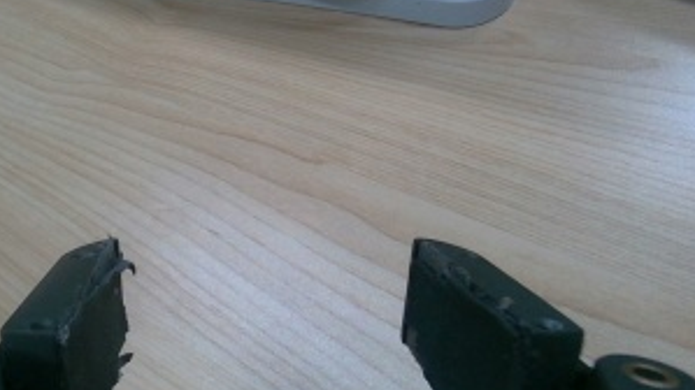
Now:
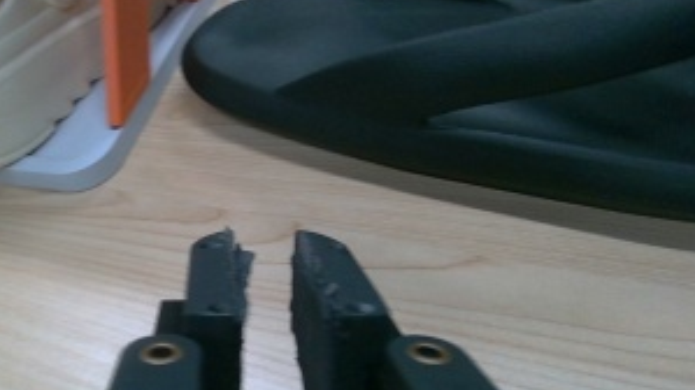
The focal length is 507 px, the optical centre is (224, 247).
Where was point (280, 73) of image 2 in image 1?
out of view
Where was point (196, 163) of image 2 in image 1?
[610, 13]
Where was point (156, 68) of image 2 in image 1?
out of view
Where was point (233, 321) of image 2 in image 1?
on the gripper
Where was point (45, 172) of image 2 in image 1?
[431, 0]
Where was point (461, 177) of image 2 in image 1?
out of view
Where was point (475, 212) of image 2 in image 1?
out of view
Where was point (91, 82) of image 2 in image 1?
out of view
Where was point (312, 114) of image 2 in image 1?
out of view
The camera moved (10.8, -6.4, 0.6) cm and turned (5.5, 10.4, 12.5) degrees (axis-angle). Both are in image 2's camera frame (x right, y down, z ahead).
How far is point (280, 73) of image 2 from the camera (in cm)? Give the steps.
Same point in image 1: out of view, so can't triangulate
Depth by eye ≈ 21.4 cm
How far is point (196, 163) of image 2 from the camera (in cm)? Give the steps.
Same point in image 1: (610, 13)
Lens distortion: small
With the camera's turn undone = (610, 13) rotated by (-5.5, -10.4, -12.5) degrees = (425, 32)
Shift in x = 425 - 196 = 229 px
Pixels from centre = 425 - 224 = 201 px
Depth = (focal length × move right - pixels from centre × move ahead) / shift = (507 × 10.8 - 201 × 0.6) / 229 = (5475.6 - 120.6) / 229 = 5355 / 229 = 23.4 cm
